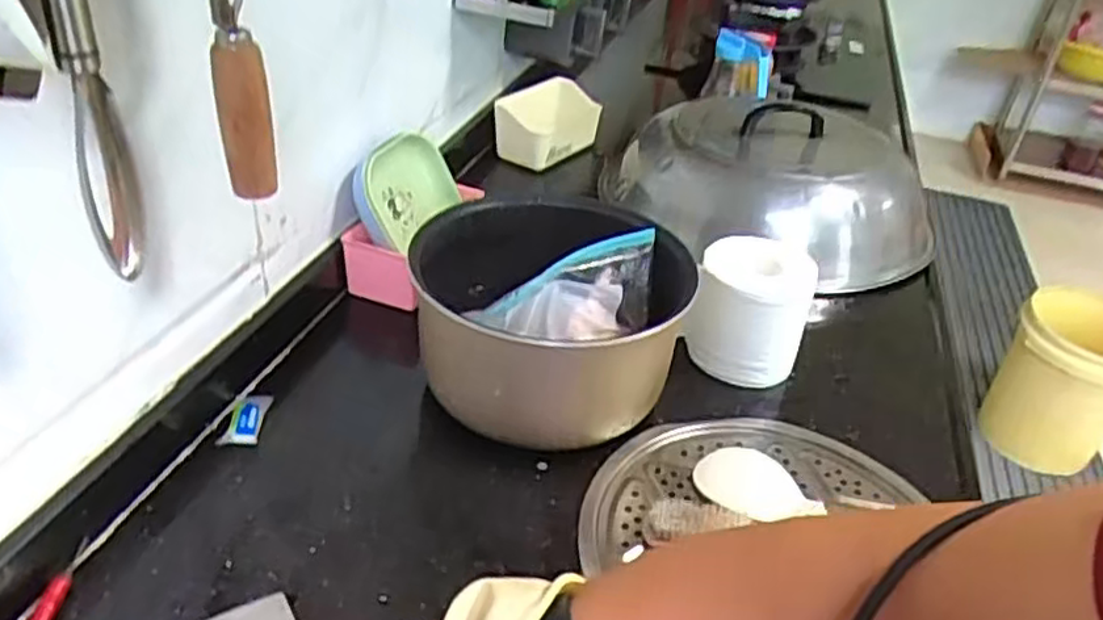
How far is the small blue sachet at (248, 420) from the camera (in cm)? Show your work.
Opposite edges: (216, 444), (273, 397)
True size: about 5.9 cm
Size in the image = sqrt((273 - 216)^2 + (444 - 397)^2) = 74 px
Focal length: about 830 px
Distance from the camera = focal length * true size / size in the image = 830 * 5.9 / 74 = 66.2 cm
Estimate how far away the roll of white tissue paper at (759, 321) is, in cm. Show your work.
Opposite edges: (767, 239), (731, 385)
True size: about 14.0 cm
Size in the image = sqrt((767 - 731)^2 + (385 - 239)^2) = 150 px
Distance from the camera = focal length * true size / size in the image = 830 * 14.0 / 150 = 77.5 cm
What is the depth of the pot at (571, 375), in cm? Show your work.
Opposite edges: (410, 279), (698, 279)
True size: about 24.5 cm
Size in the image = 698 - 410 = 288 px
Distance from the camera = focal length * true size / size in the image = 830 * 24.5 / 288 = 70.6 cm
